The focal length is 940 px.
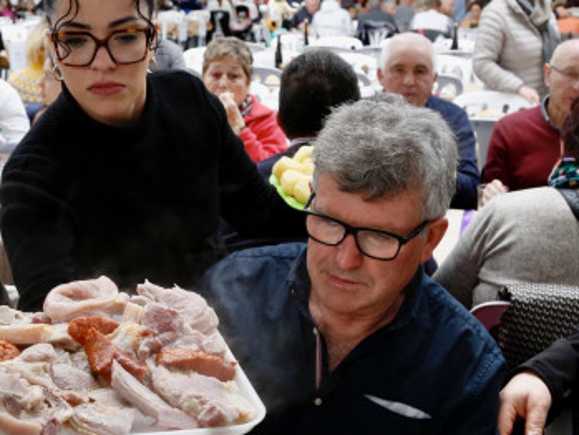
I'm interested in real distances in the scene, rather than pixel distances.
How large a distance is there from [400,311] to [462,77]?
22.5 feet

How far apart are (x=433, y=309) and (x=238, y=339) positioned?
16.2 inches

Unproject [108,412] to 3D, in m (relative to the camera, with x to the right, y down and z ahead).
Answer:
(-0.28, 0.30, 1.40)

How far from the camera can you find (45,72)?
17.8 feet

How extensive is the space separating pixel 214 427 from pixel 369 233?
1.93ft

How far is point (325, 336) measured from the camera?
1972 mm

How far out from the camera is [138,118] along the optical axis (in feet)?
7.12

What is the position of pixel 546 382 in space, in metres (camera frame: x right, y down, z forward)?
(0.54, 0.36, 2.09)

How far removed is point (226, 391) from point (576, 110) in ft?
6.55

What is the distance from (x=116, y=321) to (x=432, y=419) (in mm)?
666

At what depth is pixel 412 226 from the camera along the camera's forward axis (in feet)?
6.21

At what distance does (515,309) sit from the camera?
2.46m

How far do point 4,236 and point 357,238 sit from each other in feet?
2.60

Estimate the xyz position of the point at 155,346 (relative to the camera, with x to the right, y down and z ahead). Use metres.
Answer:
(-0.23, 0.22, 1.60)

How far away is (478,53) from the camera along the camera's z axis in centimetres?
656

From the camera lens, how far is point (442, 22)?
1167cm

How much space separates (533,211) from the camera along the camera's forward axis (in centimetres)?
291

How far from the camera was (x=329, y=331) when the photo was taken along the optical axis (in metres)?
1.98
